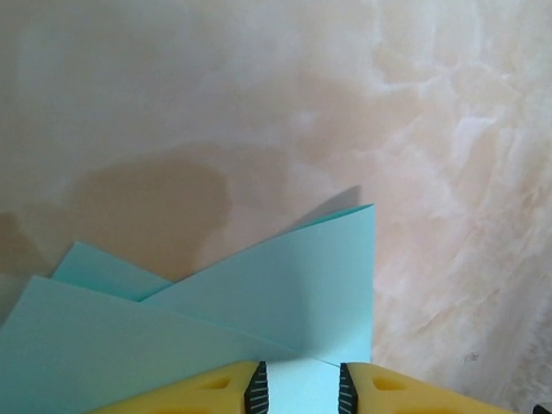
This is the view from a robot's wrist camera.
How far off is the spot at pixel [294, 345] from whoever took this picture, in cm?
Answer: 10 centimeters.
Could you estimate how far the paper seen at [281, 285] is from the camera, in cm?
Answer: 9 centimeters.
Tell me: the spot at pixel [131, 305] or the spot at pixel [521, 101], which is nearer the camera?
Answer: The spot at pixel [131, 305].
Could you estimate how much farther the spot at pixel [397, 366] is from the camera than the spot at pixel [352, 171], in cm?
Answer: 4 centimeters.
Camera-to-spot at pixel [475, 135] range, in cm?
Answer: 12 centimeters.
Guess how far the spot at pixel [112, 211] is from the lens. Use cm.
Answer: 6 centimeters.
